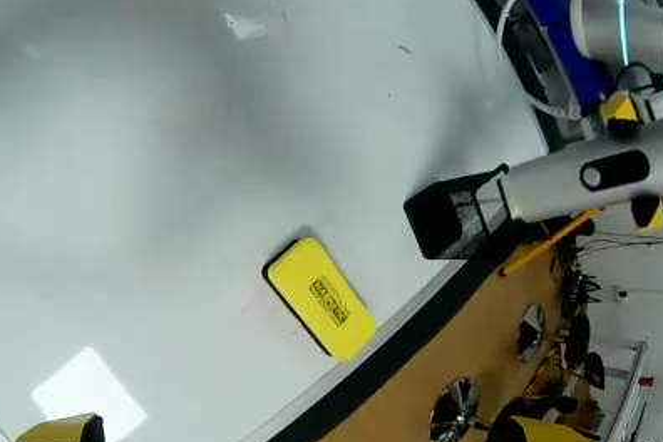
**Question:** what depth is the yellow eraser at 303,275 at
(Unit: cm) Leave out the unit.
**Answer:** 28.5

**Question:** Planning a pinch grasp on the yellow eraser at 303,275: how wide is it in cm? Leave out the unit.
**Answer:** 5.2

